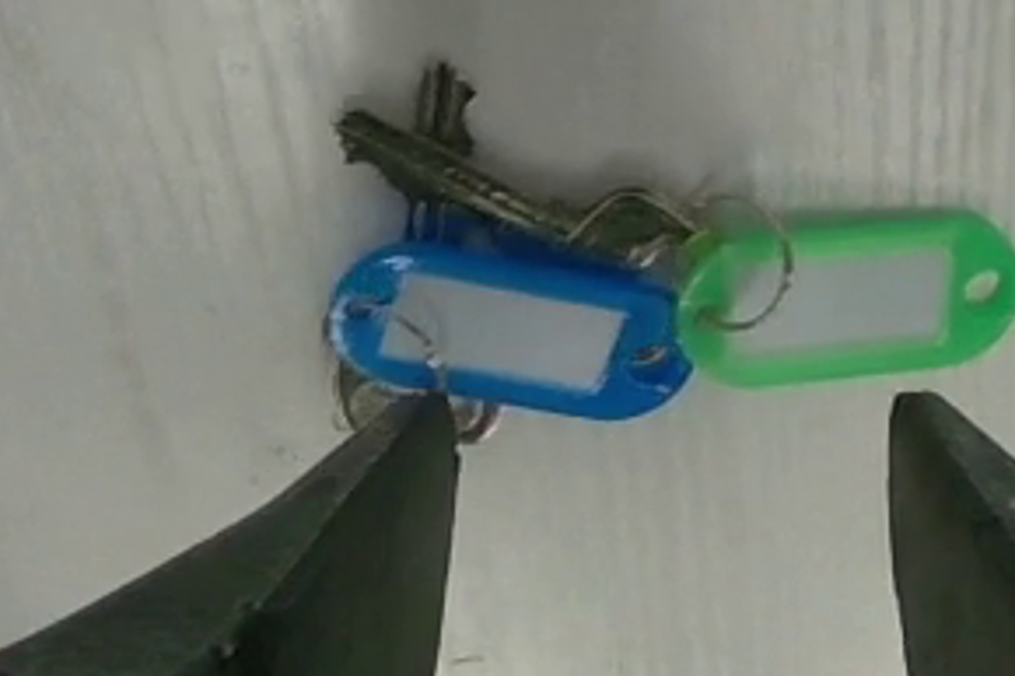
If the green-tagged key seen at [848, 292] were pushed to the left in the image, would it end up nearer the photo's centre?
Yes.
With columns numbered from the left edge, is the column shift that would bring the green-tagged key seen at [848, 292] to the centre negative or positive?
Negative.
